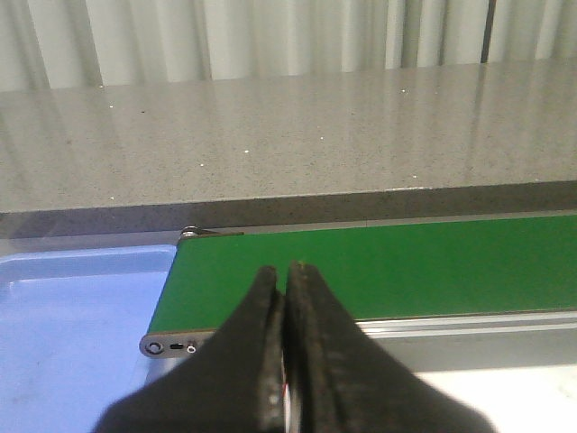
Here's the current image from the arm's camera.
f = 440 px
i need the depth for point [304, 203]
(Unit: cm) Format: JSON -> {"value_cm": 55.6}
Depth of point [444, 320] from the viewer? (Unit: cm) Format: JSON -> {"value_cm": 39.2}
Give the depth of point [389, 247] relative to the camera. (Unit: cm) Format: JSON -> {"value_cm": 48.2}
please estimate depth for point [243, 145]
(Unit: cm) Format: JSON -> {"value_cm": 71.2}
